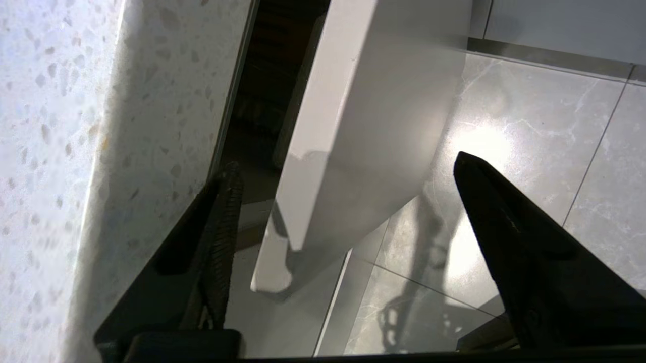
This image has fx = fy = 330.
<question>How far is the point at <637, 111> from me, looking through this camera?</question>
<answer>27.3 inches</answer>
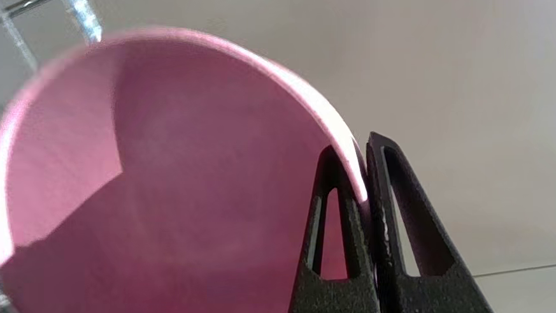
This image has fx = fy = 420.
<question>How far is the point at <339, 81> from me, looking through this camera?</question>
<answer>10.6 inches</answer>
